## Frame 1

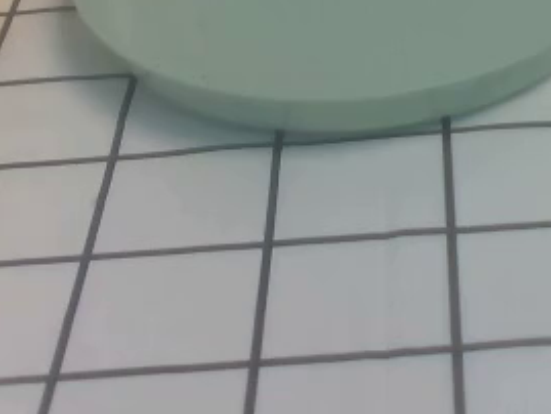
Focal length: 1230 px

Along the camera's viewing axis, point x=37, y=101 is 38 centimeters out.
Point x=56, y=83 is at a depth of 39 centimeters.
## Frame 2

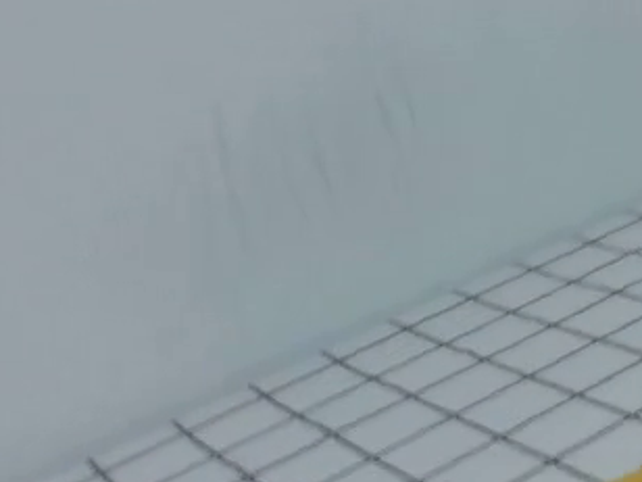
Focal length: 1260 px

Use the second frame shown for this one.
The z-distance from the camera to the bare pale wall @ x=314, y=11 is 72 centimeters.
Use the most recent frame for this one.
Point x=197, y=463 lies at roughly 66 centimeters from the camera.
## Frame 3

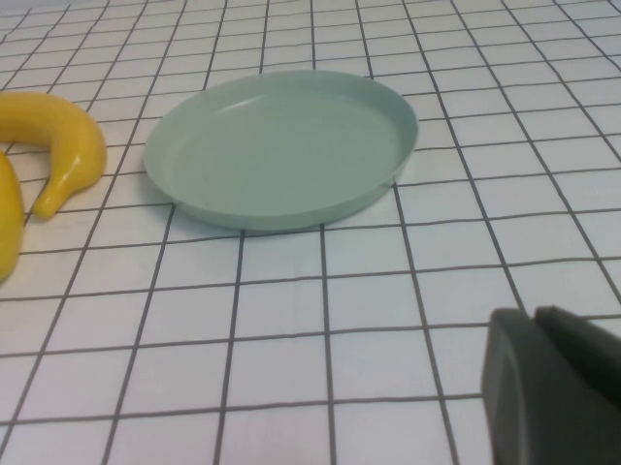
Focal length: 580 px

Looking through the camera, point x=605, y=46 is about 53 centimeters away.
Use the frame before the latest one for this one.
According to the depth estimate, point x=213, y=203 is 72 centimeters from the camera.
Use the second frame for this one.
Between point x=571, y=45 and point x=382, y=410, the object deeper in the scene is point x=571, y=45.
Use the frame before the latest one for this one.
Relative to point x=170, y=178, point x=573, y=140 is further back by 15 centimeters.
